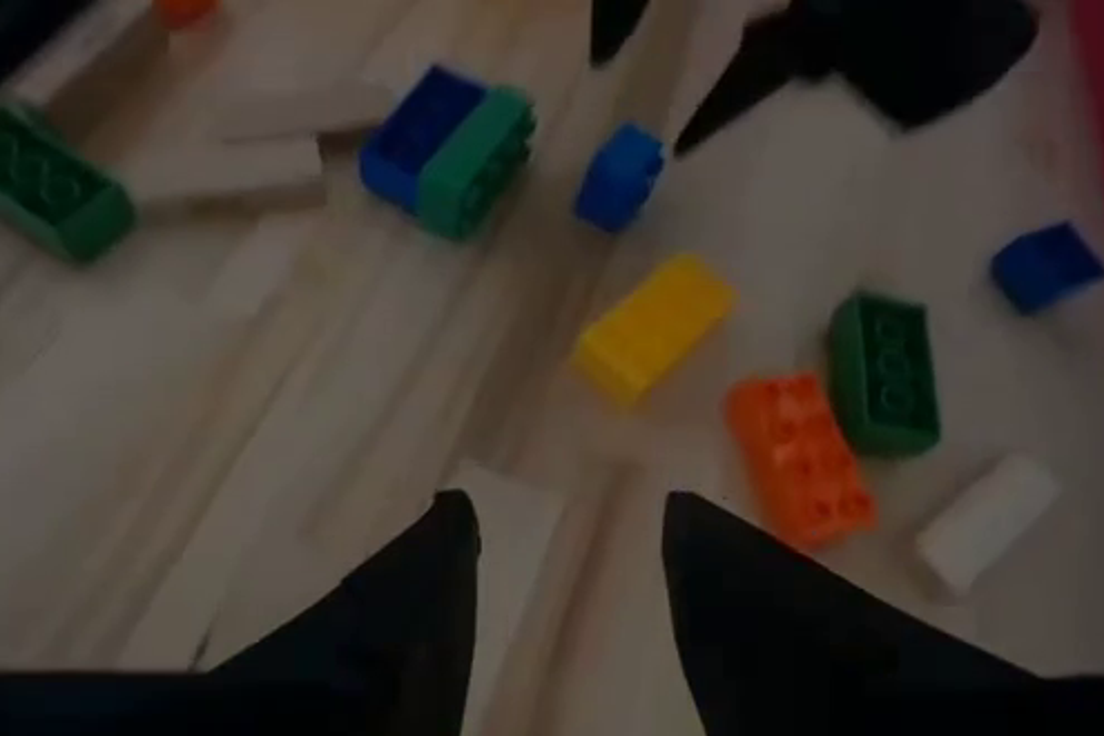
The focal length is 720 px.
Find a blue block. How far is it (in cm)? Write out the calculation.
Location: (1047, 266)
Edge pixels: (1029, 235), (1060, 297)
Size in the image = √((1060 - 1029)² + (297 - 235)²) = 69 px
Real size ≈ 3.2 cm
Depth = focal length × real size / size in the image = 720 × 3.2 / 69 = 33.4 cm
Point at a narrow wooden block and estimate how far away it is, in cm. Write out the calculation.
Location: (346, 108)
Edge pixels: (214, 120), (396, 103)
Size in the image = √((396 - 214)² + (120 - 103)²) = 183 px
Real size ≈ 7.7 cm
Depth = focal length × real size / size in the image = 720 × 7.7 / 183 = 30.3 cm
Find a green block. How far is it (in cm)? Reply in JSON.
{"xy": [882, 369], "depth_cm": 28.7}
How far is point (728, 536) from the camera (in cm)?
9.0
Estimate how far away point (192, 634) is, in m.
0.229
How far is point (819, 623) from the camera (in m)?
0.067
